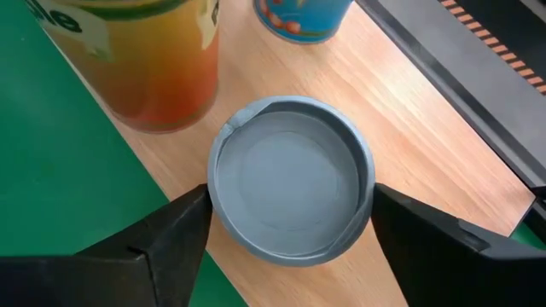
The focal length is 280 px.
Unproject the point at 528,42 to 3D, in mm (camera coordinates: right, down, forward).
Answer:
(1530, -654, 1631)

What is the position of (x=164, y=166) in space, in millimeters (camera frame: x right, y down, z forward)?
(-60, 8, 157)

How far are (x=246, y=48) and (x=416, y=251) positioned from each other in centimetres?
16.0

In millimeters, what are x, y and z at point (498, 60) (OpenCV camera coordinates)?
(1276, -512, 1534)

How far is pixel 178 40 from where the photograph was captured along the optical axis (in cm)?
9.5

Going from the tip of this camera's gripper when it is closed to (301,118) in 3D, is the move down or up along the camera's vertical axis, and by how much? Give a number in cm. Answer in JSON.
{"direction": "up", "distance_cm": 3.3}

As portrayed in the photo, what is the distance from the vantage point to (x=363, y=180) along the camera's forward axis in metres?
0.11

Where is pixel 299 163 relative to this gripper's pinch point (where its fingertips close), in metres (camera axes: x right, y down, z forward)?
(0.001, -0.014, 0.002)

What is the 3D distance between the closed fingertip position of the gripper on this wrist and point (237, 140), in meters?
0.03

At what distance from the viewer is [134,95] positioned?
11.9 centimetres

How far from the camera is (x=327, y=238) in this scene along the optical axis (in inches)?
4.10

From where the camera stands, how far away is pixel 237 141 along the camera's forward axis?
0.11 meters

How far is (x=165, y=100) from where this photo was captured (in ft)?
0.41

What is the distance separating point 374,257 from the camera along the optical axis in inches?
6.38

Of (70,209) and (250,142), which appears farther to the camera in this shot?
(70,209)

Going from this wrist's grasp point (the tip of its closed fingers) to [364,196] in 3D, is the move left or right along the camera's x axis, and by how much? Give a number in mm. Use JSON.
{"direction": "right", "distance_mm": 25}

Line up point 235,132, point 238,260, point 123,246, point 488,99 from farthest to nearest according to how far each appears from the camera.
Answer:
point 488,99, point 238,260, point 235,132, point 123,246

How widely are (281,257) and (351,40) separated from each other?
0.563 ft

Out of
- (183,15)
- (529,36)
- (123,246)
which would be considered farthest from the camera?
(529,36)

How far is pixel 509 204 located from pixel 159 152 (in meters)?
0.23

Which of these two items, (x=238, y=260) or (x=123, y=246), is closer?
(x=123, y=246)

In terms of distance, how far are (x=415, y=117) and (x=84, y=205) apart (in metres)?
0.23

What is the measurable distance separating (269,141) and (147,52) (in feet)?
0.18

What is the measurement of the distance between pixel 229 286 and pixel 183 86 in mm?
133

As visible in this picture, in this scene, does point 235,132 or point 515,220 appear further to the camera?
point 515,220

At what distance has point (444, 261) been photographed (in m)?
0.07

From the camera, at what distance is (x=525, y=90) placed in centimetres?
150.7
